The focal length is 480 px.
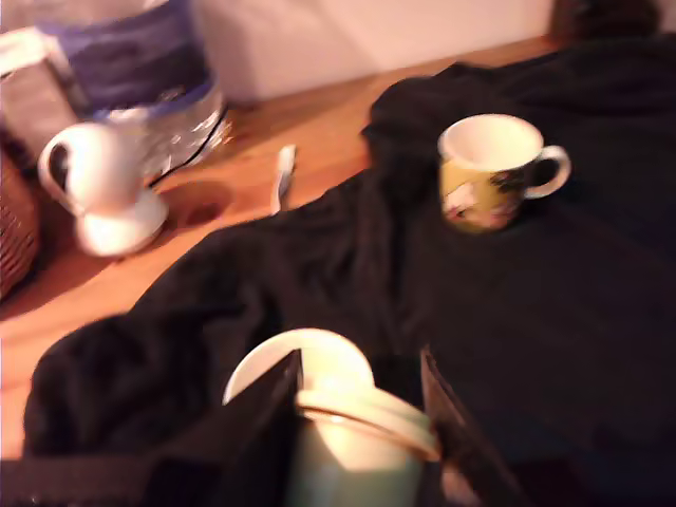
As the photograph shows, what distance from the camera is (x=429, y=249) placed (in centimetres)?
43.1

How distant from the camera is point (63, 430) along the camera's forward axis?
0.316 meters

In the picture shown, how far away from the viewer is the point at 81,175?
1.331 ft

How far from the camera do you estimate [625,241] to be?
41.8cm

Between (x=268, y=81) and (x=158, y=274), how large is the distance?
0.346 meters

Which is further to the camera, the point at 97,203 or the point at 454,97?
the point at 454,97

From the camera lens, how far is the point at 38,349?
0.401 metres

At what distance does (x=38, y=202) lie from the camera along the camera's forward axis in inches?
21.21

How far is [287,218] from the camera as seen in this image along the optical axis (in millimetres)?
475

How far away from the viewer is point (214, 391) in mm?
349

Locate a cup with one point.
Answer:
(265, 364)

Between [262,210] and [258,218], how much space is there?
17 millimetres

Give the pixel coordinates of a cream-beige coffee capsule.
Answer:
[364,455]

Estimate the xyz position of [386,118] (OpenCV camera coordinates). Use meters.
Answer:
(0.058, -0.158, 0.563)

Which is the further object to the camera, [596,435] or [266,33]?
[266,33]

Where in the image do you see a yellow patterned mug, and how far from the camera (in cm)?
[491,174], 38.9 cm

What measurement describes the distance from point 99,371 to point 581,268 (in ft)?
1.251

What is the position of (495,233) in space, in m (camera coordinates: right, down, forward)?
(0.145, -0.018, 0.437)

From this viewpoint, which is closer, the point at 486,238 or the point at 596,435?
the point at 596,435

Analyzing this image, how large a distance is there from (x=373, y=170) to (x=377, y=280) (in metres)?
0.145
